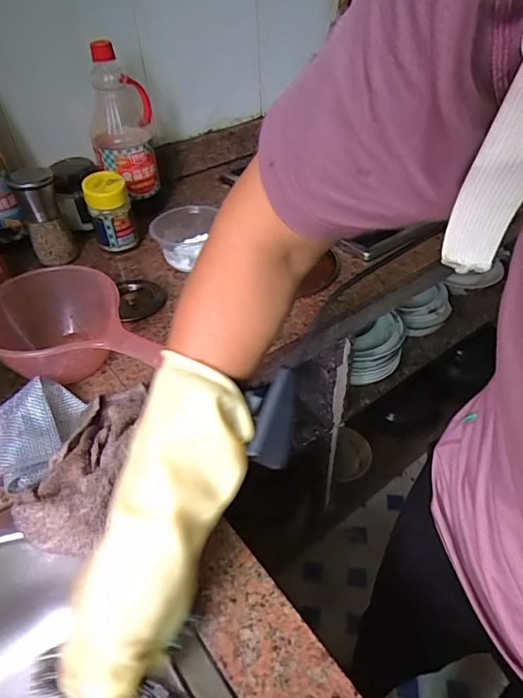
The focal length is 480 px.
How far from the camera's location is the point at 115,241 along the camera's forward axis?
2.449 feet

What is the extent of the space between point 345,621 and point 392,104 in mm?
1150

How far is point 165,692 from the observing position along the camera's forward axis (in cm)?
31.5

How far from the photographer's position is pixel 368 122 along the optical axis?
0.699ft

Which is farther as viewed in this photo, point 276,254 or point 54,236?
point 54,236

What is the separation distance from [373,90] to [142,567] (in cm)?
29.8

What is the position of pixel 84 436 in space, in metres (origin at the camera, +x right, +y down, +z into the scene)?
(-0.165, 0.082, 0.449)

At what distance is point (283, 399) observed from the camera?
0.34 m

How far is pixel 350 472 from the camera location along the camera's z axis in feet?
4.25

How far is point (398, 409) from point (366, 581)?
1.478 feet

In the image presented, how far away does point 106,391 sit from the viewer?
1.806 ft

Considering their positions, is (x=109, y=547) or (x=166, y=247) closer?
(x=109, y=547)

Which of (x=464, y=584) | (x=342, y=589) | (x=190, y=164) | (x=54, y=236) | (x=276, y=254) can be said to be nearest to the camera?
(x=276, y=254)

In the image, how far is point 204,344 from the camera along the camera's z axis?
318 millimetres

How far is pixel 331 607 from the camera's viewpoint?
1120mm

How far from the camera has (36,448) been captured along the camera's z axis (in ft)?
1.52

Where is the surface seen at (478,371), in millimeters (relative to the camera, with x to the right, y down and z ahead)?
(627, 66, 1382)

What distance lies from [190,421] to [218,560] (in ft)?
0.55

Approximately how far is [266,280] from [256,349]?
47 mm

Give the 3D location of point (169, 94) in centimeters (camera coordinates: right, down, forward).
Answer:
(-19.9, -55.2, 103.8)

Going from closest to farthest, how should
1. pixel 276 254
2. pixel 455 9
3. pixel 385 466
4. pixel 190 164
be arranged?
pixel 455 9, pixel 276 254, pixel 190 164, pixel 385 466

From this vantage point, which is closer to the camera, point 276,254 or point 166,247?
point 276,254

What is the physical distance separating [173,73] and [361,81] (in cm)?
94.6
